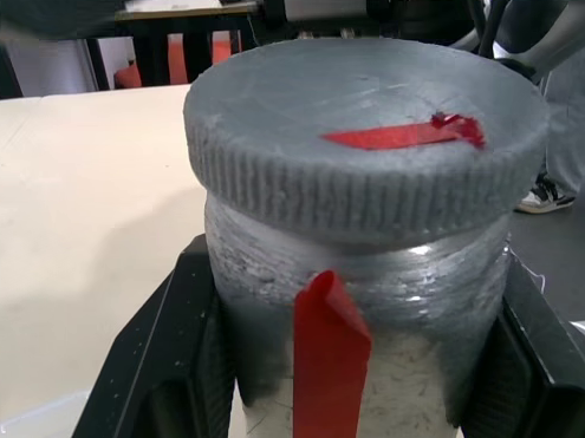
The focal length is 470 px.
> Give me the range from the camera to the jar at column 365, row 398. Answer in centimeters. Use a full sentence.
Along the camera's viewing axis, the jar at column 365, row 398 is 6.4 centimetres out.
> Work out how far the lid at column 280, row 97 is from the camera's viewpoint. Answer in centimeters. Use a full sentence.
Seen from the camera, the lid at column 280, row 97 lies at a depth of 6.3 centimetres.
> Depth estimate for pixel column 544, row 358, please. Answer in centimeters. Answer in a sentence.
The distance between the camera and pixel column 544, row 358 comes out to 5.9 centimetres.
> Check: pixel column 369, row 4 nearer than 4 centimetres to camera?
No
> distance camera pixel column 372, row 298
Answer in centimeters. Use a full sentence.
The estimated depth of pixel column 372, row 298 from the camera is 5.7 centimetres.
> What distance separates pixel column 214, row 237 from the camera? Answer in centimeters. Use a full sentence.
Looking through the camera, pixel column 214, row 237 is about 6.6 centimetres away.
> Of pixel column 408, row 365 and pixel column 7, row 338, which lies nearer to the camera? Use a full sentence.
When pixel column 408, row 365 and pixel column 7, row 338 are compared by distance to the camera, the closer is pixel column 408, row 365.
> Along the viewing direction, how far away is pixel column 223, row 372? Answer in centimeters. Use a full sentence.
The camera is separated from pixel column 223, row 372 by 7.3 centimetres.
